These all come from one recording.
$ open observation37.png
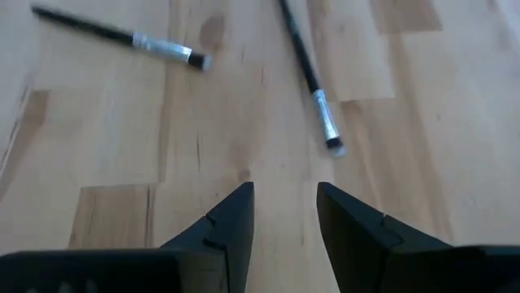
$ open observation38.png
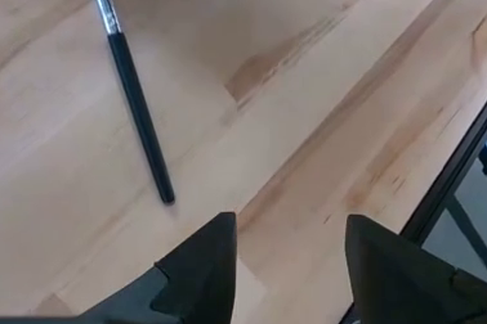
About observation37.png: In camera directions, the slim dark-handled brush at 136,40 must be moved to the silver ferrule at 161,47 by 17 millimeters right, 6 millimeters down and 3 millimeters back.
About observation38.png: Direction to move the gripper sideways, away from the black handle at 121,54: right.
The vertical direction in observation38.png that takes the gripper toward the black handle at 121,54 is up.
